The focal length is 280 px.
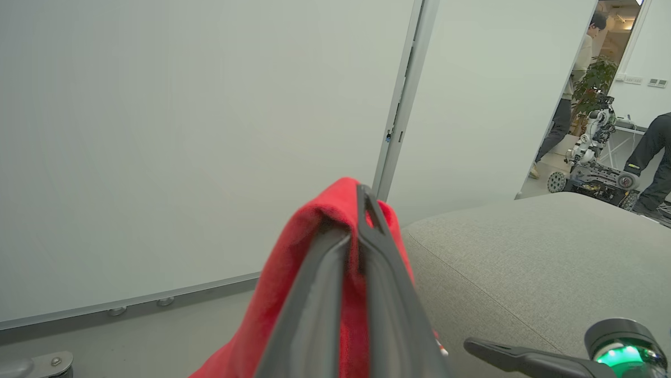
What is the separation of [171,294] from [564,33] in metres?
1.630

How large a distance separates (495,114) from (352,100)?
659 millimetres

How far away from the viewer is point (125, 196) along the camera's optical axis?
52.9cm

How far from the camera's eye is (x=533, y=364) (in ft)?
0.518

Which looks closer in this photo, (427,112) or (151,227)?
(151,227)

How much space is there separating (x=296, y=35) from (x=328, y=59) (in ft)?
0.298

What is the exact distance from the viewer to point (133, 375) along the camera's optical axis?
0.546 m

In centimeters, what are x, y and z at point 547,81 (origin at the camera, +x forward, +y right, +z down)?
(109.8, 91.1, -45.9)

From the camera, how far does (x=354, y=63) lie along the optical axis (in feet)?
2.136

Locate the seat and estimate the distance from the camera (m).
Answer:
(547, 255), 0.532 m

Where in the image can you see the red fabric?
[268, 298]

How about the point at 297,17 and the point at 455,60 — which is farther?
the point at 455,60

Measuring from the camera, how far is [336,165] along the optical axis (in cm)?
75.3

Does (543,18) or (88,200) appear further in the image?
(543,18)

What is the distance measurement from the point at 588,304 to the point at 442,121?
631 mm

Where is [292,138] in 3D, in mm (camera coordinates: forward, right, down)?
(654, -101, -121)

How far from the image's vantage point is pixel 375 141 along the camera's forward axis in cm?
78.8

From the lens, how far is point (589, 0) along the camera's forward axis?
102.0 cm

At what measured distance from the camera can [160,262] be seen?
24.36 inches
